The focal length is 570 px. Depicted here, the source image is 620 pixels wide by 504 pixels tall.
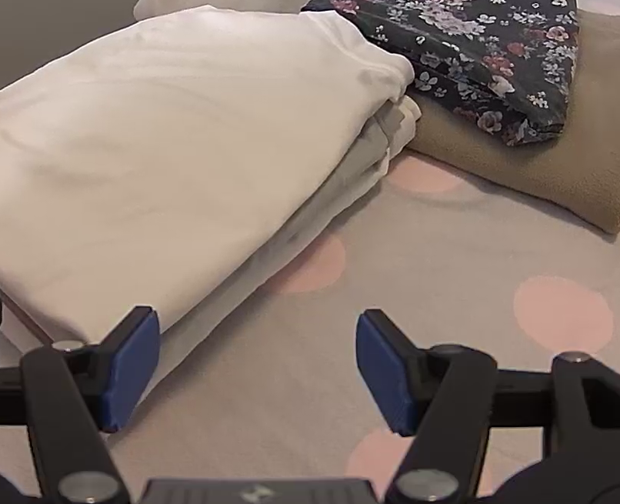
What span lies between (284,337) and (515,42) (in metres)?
0.30

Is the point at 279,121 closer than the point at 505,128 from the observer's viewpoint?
Yes

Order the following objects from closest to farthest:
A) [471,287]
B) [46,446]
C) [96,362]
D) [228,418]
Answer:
[46,446]
[96,362]
[228,418]
[471,287]

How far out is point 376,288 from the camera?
35.1 cm

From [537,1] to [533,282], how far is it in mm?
286

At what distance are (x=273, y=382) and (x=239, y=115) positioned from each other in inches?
5.78

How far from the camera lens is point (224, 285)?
302mm

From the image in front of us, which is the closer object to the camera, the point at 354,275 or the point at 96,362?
the point at 96,362

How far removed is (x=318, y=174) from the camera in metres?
0.33

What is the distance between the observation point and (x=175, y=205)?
28.8cm

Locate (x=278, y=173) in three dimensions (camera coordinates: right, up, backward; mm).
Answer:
(-17, 43, -313)

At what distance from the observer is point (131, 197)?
0.939 ft

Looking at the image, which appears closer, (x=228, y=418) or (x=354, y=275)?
(x=228, y=418)

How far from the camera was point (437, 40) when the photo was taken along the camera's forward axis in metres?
0.40

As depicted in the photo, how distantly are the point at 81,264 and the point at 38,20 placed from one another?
1268 mm

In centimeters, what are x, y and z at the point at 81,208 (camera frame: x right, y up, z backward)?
(-11.8, 2.1, -27.9)

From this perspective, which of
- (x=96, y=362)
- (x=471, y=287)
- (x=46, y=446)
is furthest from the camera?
(x=471, y=287)

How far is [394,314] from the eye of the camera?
1.104 ft

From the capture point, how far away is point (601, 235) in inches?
15.17

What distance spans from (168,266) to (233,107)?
100 millimetres

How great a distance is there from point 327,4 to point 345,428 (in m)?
0.34

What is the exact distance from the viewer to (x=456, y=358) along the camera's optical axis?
3.73 inches

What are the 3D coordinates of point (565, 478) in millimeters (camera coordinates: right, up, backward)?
(31, -28, -60)
